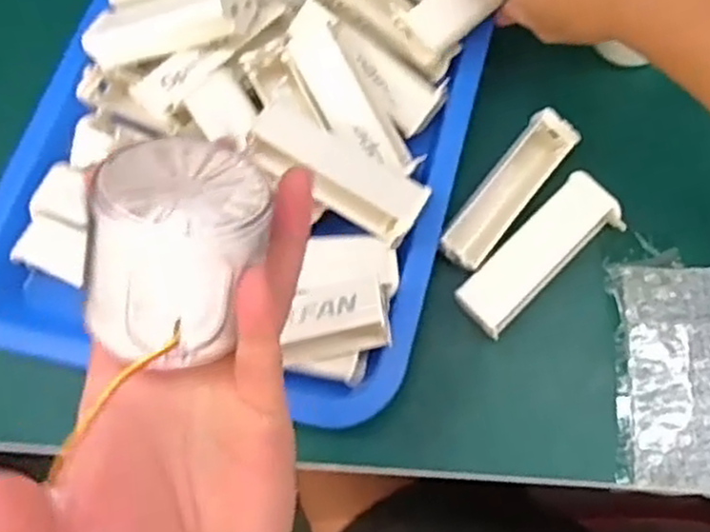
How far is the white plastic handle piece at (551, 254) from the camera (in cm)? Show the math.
Opposite edges: (476, 323), (607, 192)
Actual size ≈ 10.8 cm
Size in pixels = √((607 − 476)² + (323 − 192)²) = 185 px
Focal length ≈ 760 px
Depth = focal length × actual size / size in pixels = 760 × 10.8 / 185 = 44.4 cm
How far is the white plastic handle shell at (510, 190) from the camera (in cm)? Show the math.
Opposite edges: (564, 119), (450, 260)
Actual size ≈ 10.6 cm
Size in pixels = √((564 − 450)² + (260 − 119)²) = 181 px
Depth = focal length × actual size / size in pixels = 760 × 10.6 / 181 = 44.5 cm
